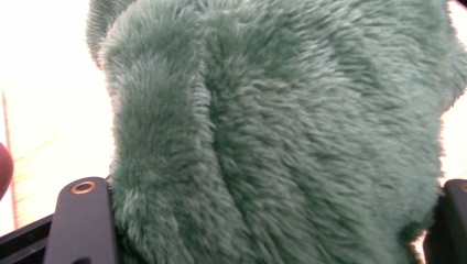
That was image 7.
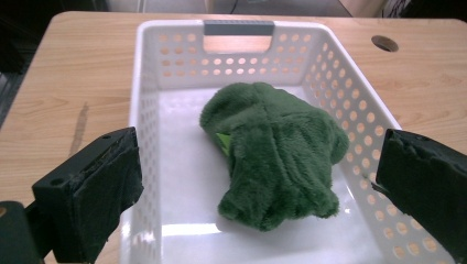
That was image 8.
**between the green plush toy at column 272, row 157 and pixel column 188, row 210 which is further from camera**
pixel column 188, row 210

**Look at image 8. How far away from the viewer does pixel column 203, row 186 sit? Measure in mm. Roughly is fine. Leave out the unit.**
229

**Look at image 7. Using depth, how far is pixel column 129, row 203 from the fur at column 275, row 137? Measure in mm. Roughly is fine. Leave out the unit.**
42

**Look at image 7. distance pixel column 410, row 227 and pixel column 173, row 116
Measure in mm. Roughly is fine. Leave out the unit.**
67

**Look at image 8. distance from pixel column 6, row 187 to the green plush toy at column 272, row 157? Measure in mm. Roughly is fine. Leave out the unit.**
232

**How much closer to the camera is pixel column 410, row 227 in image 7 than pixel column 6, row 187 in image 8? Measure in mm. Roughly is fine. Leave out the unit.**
148

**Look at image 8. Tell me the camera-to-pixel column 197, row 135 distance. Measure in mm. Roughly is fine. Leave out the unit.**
262

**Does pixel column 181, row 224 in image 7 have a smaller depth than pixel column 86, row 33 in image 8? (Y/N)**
Y

